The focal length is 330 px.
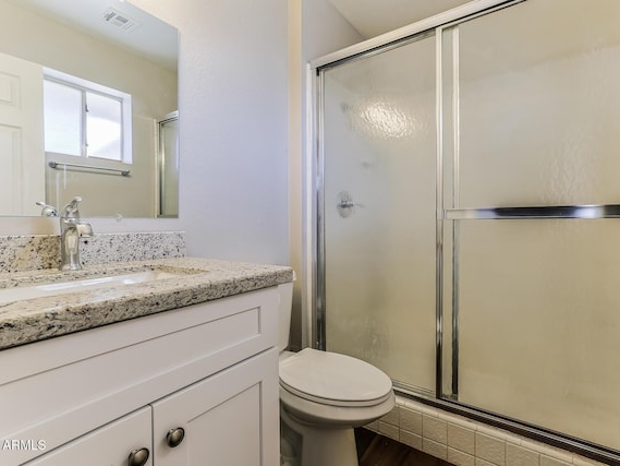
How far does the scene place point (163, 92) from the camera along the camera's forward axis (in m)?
1.19

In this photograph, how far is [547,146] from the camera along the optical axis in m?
1.33

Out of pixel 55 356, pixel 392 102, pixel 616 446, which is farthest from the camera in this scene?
pixel 392 102

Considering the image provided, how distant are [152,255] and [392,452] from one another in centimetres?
129

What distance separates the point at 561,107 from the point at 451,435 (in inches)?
56.0

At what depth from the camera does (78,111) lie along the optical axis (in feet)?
3.26

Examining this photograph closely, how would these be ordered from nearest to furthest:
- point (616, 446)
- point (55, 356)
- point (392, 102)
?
point (55, 356)
point (616, 446)
point (392, 102)

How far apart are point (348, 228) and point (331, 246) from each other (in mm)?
135

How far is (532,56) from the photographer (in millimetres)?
1418

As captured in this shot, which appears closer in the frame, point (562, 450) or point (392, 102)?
point (562, 450)

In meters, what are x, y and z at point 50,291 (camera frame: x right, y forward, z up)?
(-0.60, 0.77, -0.14)

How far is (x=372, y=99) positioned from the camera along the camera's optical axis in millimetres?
1786

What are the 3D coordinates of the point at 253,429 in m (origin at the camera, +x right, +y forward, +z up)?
(-0.13, 0.78, -0.46)

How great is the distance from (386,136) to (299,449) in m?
1.52

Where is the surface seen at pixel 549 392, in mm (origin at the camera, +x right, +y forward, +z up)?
(996, 1335, -661)

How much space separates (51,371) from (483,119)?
1.70 m

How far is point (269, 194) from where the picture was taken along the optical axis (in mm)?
1596

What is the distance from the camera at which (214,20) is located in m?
1.34

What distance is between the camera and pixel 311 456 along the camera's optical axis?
1.17 m

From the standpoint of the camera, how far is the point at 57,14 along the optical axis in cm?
95

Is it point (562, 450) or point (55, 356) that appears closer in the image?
point (55, 356)

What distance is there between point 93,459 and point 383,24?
2396 millimetres

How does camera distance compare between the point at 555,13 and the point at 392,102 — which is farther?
the point at 392,102
